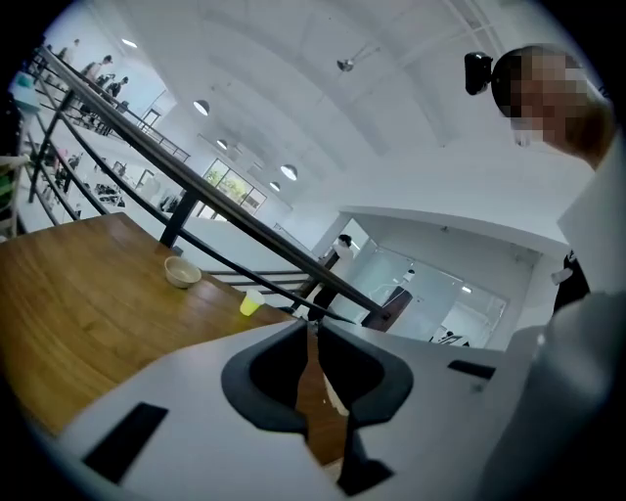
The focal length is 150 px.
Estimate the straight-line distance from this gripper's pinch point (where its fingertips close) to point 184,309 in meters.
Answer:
0.416

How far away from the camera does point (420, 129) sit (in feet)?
5.994

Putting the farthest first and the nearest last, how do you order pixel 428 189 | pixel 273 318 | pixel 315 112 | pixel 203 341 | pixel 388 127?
pixel 315 112, pixel 388 127, pixel 428 189, pixel 273 318, pixel 203 341

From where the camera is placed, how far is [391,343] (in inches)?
2.48

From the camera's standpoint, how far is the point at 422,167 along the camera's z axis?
188.2 cm

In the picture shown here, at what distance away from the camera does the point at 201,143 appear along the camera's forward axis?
4411mm

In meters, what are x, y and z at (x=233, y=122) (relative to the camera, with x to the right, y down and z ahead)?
(-2.906, -4.609, 4.039)

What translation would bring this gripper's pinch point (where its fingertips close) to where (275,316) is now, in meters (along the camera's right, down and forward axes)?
(-0.172, 0.240, 0.492)

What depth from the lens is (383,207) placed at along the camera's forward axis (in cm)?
221.0

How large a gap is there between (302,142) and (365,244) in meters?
3.563

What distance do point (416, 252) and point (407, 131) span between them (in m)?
2.634

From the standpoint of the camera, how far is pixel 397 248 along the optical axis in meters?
3.609

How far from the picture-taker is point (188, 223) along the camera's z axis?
1.584 metres

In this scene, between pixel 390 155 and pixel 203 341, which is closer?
pixel 203 341

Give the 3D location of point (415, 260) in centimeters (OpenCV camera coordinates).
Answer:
(253.0, 28.8, 326.1)

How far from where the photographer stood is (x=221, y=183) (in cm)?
524.8

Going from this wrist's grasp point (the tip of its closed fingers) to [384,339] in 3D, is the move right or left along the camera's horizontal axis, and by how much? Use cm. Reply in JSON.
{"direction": "right", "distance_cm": 3.2}

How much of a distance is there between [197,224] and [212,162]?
520.7 centimetres

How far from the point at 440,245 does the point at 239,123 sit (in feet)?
23.375

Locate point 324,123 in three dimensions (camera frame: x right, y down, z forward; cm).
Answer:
(26.3, -298.7, 291.0)

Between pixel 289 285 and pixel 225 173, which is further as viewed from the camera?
pixel 225 173

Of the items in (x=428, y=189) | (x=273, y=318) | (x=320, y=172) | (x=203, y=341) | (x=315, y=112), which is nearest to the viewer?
(x=203, y=341)

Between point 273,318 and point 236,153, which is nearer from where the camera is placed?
point 273,318

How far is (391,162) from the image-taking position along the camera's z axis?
100.19 inches

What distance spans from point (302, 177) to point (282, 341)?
5.811 metres

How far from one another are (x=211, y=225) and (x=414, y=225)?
13.793ft

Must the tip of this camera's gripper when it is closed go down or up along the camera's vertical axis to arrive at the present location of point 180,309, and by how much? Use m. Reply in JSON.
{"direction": "down", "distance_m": 0.105}
